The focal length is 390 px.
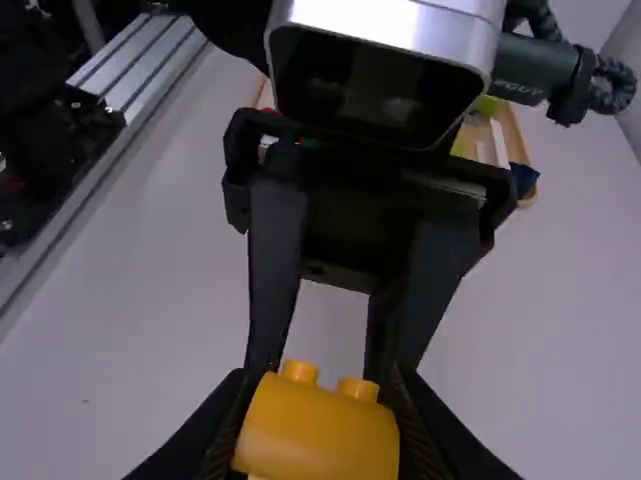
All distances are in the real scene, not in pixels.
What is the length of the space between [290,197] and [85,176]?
1.246 feet

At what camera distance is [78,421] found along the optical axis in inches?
11.75

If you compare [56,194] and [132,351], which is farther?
[56,194]

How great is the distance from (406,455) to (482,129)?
554 millimetres

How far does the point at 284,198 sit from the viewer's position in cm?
12.0

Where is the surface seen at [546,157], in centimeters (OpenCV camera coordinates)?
(31.2, -12.1, 54.1)

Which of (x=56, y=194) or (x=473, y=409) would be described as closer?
(x=473, y=409)

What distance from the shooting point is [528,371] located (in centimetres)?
34.8

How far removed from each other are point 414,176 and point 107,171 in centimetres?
42.2

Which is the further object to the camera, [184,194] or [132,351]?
[184,194]

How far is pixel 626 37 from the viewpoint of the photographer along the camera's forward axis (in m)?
0.65

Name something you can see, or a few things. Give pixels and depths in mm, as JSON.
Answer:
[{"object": "yellow block", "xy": [314, 430], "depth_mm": 79}]

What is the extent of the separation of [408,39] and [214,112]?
0.53 metres

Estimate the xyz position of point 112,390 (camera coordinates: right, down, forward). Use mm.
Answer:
(-169, 118, 314)

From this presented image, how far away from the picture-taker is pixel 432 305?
4.61 inches

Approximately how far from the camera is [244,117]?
133 mm

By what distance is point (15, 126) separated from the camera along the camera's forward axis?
329 mm

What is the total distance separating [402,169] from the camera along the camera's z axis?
133 millimetres
